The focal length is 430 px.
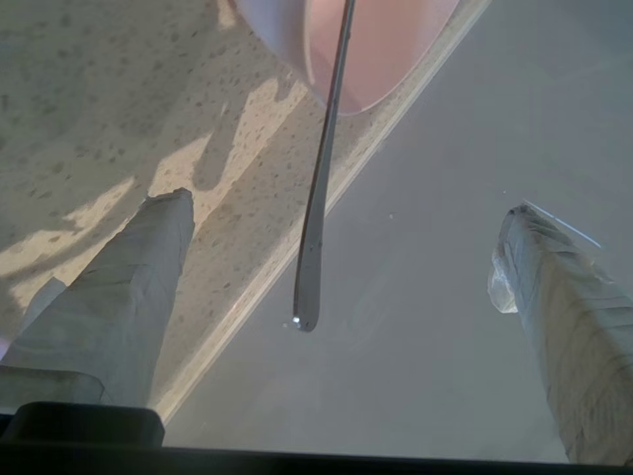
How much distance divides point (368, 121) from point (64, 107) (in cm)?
14.6

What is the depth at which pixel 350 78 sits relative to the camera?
17.4 cm

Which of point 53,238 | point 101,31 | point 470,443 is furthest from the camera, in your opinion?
point 470,443

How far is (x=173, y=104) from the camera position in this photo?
15.8 centimetres

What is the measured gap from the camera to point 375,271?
8.78 inches

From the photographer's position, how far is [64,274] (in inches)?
6.43

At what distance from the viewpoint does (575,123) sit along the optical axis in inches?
8.65

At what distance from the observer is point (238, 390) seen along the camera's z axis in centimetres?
22.2

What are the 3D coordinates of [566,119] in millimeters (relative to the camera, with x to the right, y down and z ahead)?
(129, -61, 221)

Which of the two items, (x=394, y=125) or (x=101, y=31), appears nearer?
(x=101, y=31)

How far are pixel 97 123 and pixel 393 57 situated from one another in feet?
0.412

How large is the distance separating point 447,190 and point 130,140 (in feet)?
0.509

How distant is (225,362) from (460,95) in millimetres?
194

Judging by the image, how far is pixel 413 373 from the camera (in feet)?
0.686

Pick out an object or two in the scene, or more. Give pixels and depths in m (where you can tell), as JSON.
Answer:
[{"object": "bowl", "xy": [391, 60], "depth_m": 0.189}, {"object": "silver spoon", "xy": [314, 231]}, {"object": "grey wall", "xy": [542, 99], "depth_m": 0.226}]

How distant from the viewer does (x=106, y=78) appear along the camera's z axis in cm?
12.9

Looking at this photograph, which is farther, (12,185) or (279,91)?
(279,91)

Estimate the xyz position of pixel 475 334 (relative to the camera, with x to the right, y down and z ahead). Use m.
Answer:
(0.077, 0.047, 0.208)
